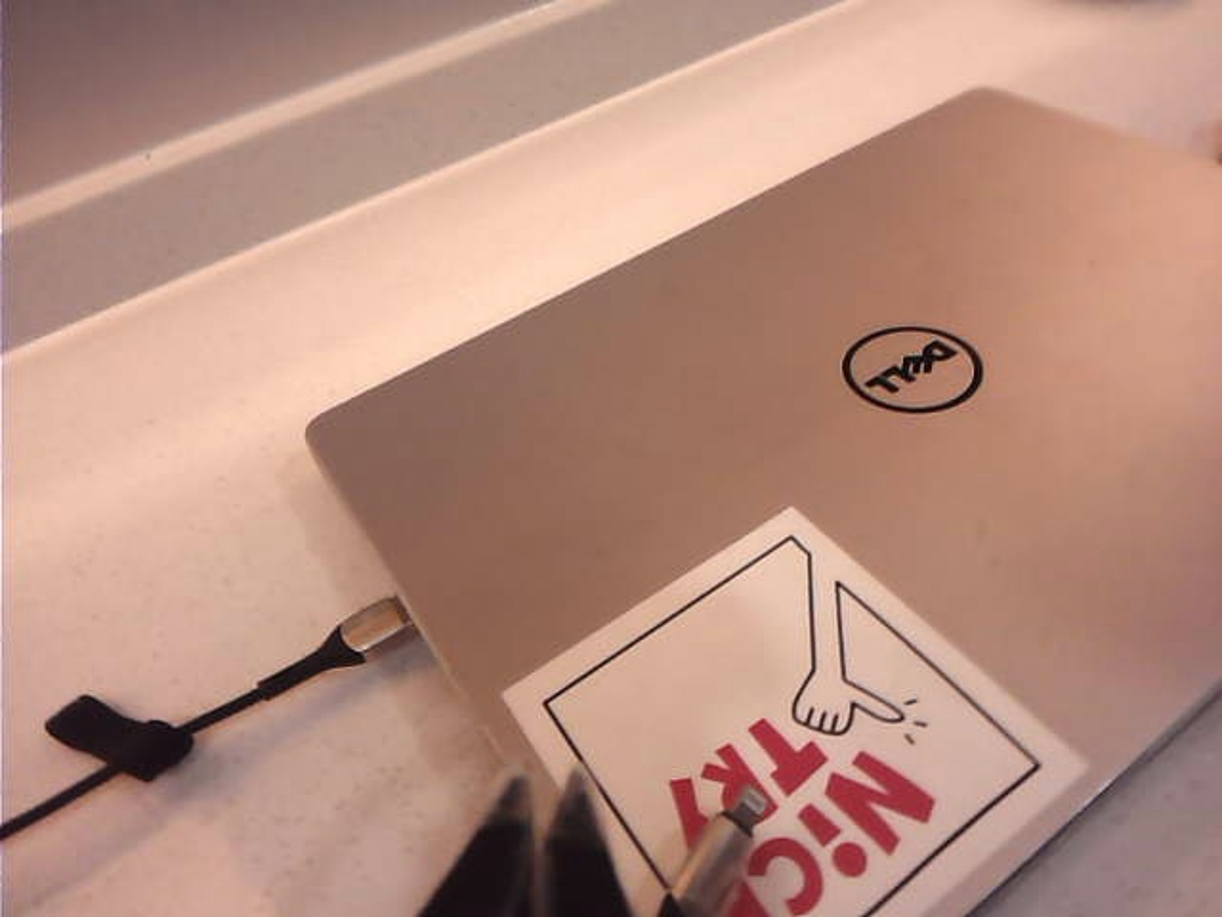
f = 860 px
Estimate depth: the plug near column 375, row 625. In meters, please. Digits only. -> 0.235
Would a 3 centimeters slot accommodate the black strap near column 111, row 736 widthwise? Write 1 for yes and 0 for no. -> 1
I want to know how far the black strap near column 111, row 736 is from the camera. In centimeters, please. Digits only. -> 23.3
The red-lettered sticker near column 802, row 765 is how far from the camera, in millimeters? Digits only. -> 184
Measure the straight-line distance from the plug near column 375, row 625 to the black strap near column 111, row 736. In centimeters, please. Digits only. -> 7.5
